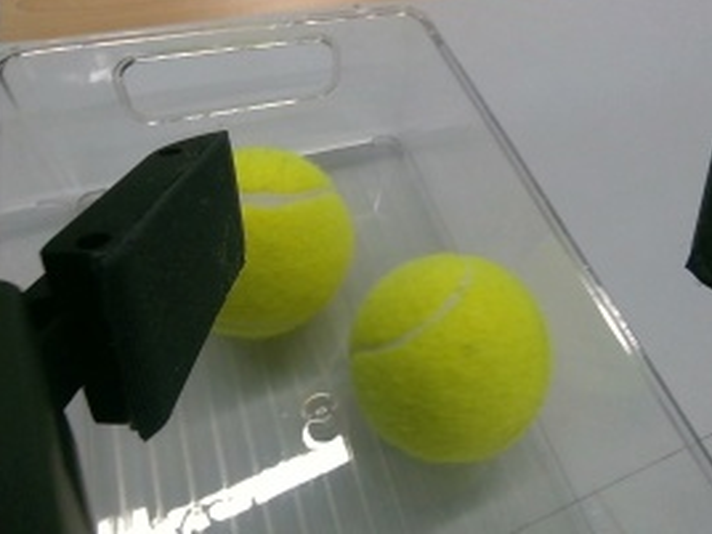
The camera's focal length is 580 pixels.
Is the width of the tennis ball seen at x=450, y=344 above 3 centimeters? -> Yes.
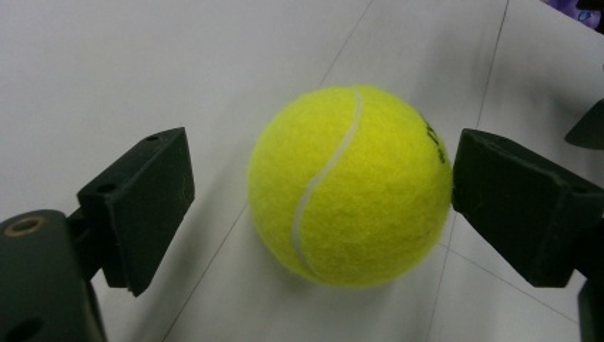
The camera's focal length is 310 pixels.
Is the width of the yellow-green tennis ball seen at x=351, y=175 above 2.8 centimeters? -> Yes.
